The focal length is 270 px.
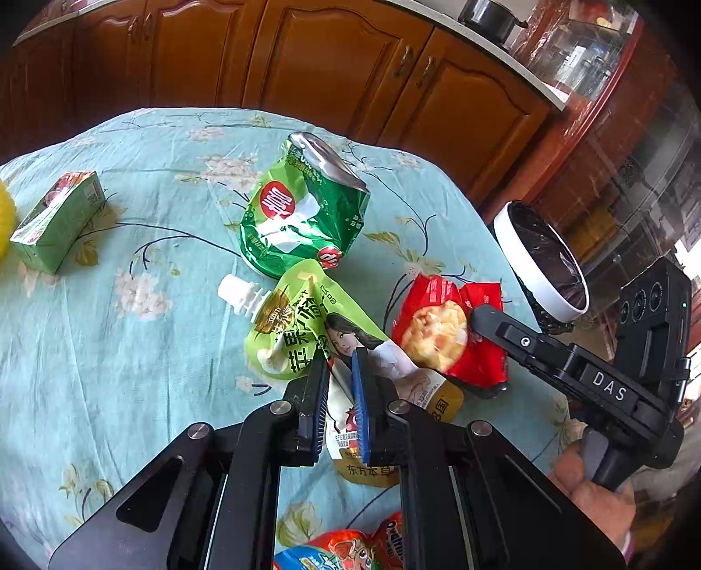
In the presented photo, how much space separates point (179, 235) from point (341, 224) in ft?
0.39

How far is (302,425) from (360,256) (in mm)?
152

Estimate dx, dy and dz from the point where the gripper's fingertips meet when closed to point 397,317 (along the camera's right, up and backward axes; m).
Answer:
(0.042, 0.014, -0.056)

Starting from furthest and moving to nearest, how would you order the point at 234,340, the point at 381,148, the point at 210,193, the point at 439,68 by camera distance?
1. the point at 439,68
2. the point at 381,148
3. the point at 210,193
4. the point at 234,340

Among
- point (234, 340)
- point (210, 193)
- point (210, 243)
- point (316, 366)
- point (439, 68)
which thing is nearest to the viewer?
point (316, 366)

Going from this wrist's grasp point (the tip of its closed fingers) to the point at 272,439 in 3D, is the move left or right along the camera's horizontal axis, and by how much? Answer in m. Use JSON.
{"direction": "left", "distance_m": 0.018}

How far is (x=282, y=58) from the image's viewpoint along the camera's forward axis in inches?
21.74

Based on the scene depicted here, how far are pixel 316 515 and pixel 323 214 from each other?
0.526 feet

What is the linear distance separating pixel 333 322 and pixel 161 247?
5.16 inches

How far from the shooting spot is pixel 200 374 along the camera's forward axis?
0.12m

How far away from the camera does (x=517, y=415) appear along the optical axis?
0.549 feet

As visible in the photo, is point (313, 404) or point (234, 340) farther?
point (234, 340)

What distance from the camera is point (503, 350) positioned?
13.6 cm

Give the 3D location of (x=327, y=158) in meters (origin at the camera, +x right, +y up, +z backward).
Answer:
(-0.005, 0.064, -0.123)

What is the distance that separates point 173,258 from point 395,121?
30.68 inches

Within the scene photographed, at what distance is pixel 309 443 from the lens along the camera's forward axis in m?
0.07

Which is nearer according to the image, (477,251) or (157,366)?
(157,366)

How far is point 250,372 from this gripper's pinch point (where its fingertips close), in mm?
48

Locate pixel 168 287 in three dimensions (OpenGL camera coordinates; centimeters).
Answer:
(-10.4, 0.0, -14.4)

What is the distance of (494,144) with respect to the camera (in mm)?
685

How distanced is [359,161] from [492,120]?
67.1cm

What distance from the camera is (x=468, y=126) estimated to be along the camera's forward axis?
65.9 centimetres

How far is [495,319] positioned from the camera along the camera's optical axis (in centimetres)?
13.6

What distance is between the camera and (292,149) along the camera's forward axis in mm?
135

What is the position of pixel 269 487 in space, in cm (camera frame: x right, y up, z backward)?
(-1.5, -4.5, -4.8)

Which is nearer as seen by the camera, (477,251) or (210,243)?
(210,243)

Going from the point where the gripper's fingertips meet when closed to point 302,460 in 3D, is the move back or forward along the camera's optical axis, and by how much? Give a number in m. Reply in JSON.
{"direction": "back", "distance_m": 0.065}
